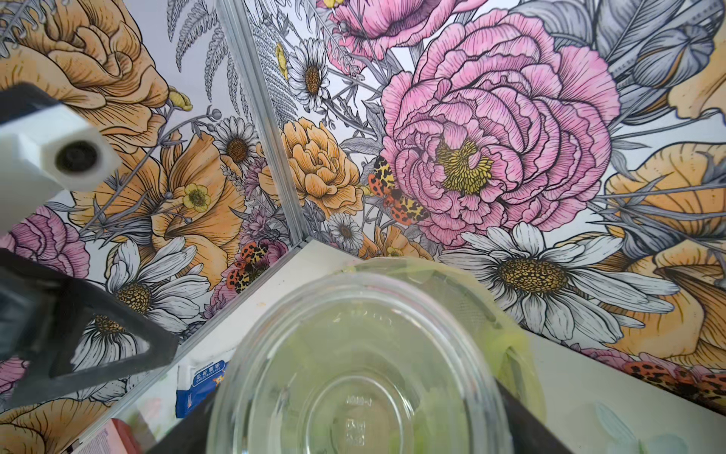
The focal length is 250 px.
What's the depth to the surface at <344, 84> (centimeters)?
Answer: 48.2 cm or so.
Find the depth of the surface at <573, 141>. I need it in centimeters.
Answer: 33.1 cm or so.
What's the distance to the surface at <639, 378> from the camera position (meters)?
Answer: Depth: 0.445 m.
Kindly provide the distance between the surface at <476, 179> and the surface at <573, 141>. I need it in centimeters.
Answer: roughly 12.9 cm
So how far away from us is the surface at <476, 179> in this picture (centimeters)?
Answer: Looks like 42.8 cm.
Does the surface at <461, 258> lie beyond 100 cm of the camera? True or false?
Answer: False.
